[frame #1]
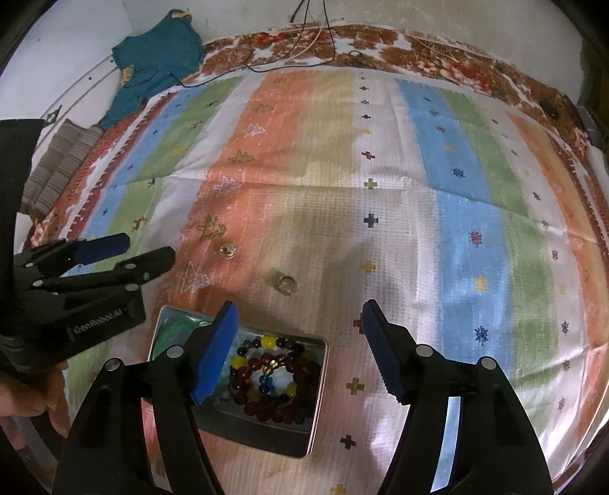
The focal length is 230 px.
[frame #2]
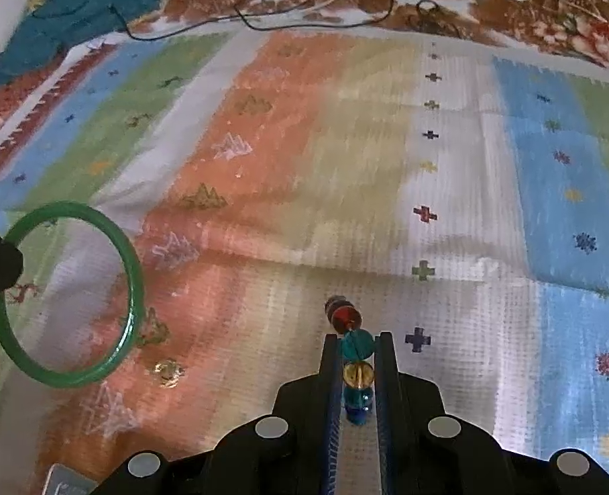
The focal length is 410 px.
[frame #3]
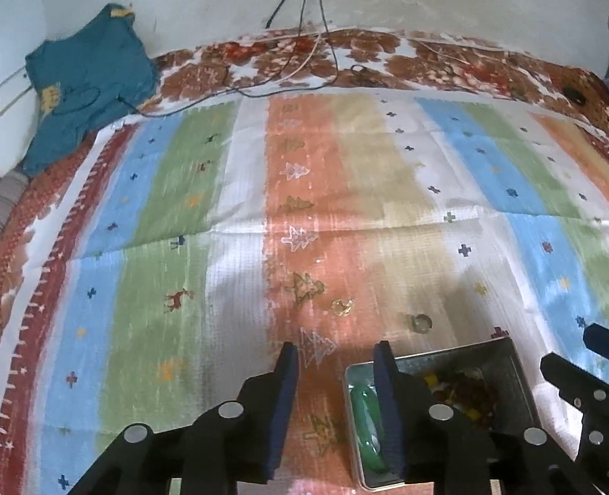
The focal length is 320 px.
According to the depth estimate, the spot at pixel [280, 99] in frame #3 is 61.5 cm from the camera.
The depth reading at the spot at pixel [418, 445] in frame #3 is 6.5 cm.
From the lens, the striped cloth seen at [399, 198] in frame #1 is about 26.3 cm away.
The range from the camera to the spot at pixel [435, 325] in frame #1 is 19.9 cm.
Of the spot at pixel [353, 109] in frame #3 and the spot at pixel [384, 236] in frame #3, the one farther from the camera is the spot at pixel [353, 109] in frame #3.
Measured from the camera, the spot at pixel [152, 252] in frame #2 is 32.2 cm away.
